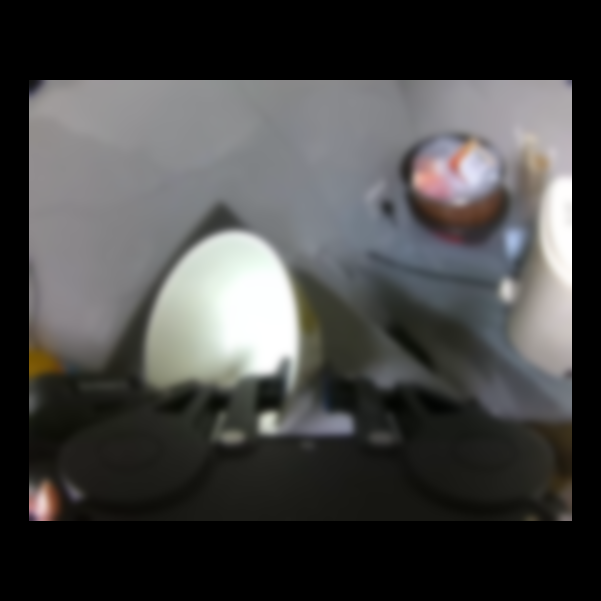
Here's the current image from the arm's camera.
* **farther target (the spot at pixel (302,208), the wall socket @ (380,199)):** the wall socket @ (380,199)
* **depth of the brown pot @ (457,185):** 36.7 cm
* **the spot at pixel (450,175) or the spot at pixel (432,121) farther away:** the spot at pixel (432,121)
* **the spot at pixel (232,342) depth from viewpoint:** 19.6 cm
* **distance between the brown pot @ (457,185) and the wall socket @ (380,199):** 26.8 cm
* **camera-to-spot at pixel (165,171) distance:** 31.1 cm
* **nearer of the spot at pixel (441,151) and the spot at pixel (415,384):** the spot at pixel (415,384)
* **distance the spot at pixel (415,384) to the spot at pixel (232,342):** 14.9 cm
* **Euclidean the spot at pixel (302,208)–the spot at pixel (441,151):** 32.8 cm
